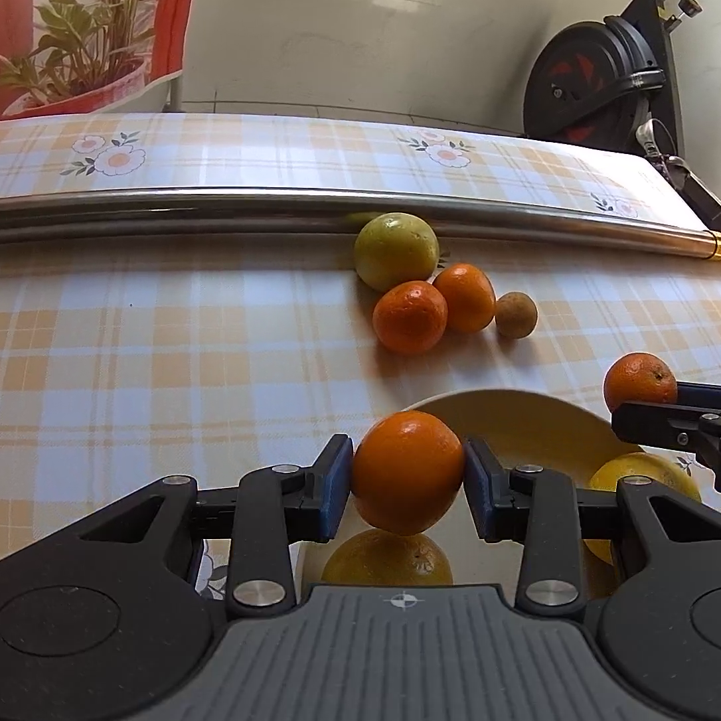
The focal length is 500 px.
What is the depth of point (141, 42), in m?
0.77
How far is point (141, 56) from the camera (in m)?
0.79
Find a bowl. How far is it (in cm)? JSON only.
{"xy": [545, 430], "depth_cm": 23.3}
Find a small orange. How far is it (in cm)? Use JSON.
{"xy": [408, 313], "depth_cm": 24.1}
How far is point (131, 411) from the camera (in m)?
0.20
